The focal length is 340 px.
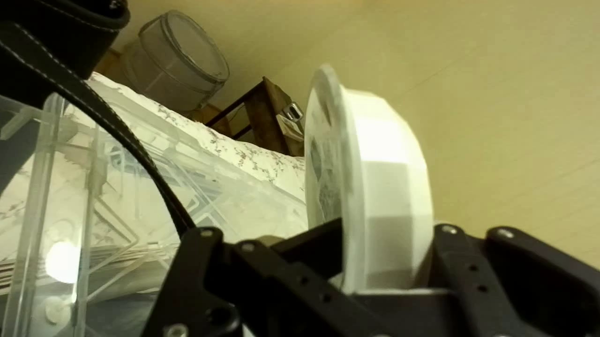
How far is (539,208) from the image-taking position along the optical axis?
1505 millimetres

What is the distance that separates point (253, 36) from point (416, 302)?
2163 mm

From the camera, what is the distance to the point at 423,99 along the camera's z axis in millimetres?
1866

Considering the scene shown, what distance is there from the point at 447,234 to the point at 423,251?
14 millimetres

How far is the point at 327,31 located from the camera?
7.133 ft

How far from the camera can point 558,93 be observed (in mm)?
1540

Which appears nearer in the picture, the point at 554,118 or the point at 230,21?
the point at 554,118

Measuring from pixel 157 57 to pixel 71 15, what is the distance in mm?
1511

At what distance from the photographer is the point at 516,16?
1.684 metres

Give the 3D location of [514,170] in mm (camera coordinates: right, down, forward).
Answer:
(970, -8, 1578)

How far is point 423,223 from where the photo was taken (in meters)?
0.113

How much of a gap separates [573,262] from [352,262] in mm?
68

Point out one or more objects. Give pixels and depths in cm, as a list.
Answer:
- white round container [391, 187]: 11.5 cm

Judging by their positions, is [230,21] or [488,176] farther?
[230,21]

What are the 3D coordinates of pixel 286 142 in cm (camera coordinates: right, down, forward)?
(-7.1, -12.8, 150.1)

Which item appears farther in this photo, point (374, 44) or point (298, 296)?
point (374, 44)

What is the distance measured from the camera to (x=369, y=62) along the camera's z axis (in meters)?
2.038

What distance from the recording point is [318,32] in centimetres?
215.4
